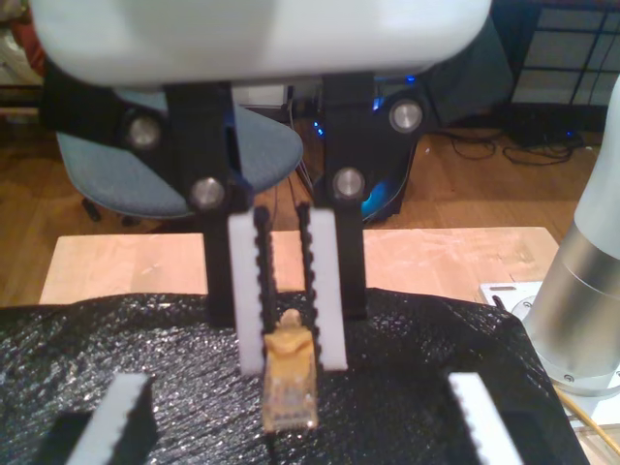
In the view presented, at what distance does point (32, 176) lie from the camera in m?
2.180

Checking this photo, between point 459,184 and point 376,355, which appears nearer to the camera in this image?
point 376,355

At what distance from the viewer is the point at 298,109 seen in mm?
2245

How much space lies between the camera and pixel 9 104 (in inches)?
89.64

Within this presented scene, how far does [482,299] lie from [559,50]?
7.529 ft

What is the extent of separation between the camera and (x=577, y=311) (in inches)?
20.99

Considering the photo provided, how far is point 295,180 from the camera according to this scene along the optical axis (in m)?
2.261

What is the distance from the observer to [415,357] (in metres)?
0.486

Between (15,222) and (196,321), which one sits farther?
(15,222)

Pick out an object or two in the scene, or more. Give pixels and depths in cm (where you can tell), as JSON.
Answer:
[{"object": "plug", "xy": [289, 392]}, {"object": "blue chair", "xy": [121, 179], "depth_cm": 126.4}]

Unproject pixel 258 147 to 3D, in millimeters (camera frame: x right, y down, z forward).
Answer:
(-128, -216, 1428)

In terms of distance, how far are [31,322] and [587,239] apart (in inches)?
18.18

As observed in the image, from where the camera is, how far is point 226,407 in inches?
17.17

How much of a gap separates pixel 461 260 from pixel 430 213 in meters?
1.543

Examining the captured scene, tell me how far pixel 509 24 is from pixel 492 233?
2.013 meters

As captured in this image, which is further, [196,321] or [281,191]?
[281,191]

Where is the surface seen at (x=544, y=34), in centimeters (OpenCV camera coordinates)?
(99.0, -85.7, 252.5)

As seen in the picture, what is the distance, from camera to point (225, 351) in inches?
18.60
